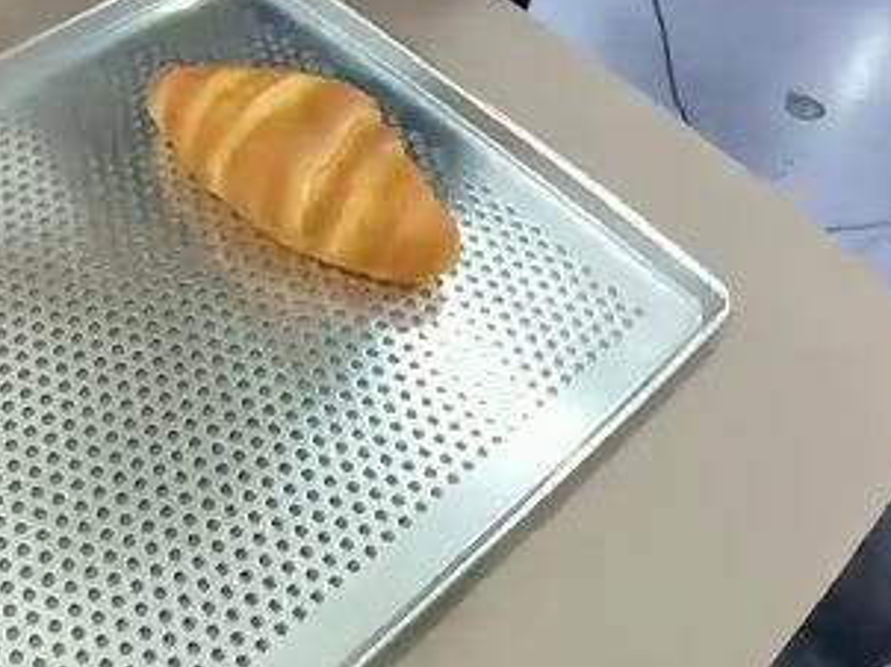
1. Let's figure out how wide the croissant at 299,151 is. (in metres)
0.065 m
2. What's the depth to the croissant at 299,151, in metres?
0.385 m
